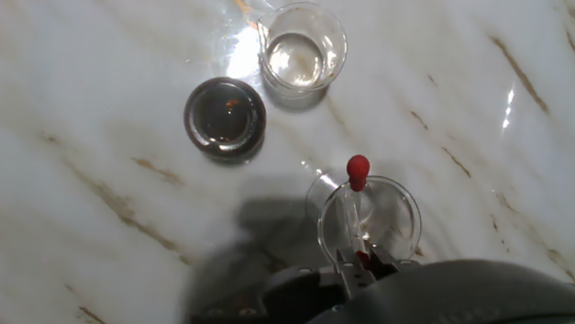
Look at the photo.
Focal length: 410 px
How far from the spot at pixel (204,92) is the spot at pixel (335,185)? Measure in cm.
=> 14.9
How much further from the lens than the spot at pixel (230,131) is the spot at pixel (76,206)? Measure in cm.
=> 8.1
Who's closer to the camera, the spot at pixel (204,92) or the spot at pixel (113,186)?
=> spot at pixel (204,92)
